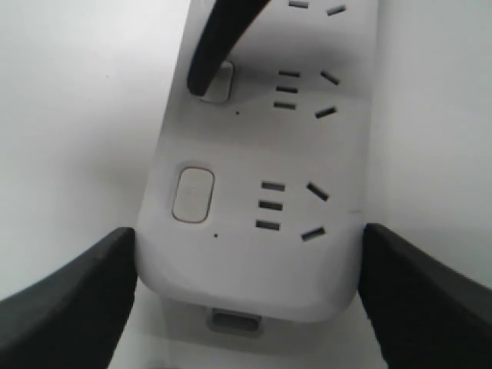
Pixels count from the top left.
<question>What about the switch, within 4 cm of the jaw tips? Format: JSON</question>
<answer>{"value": false}</answer>
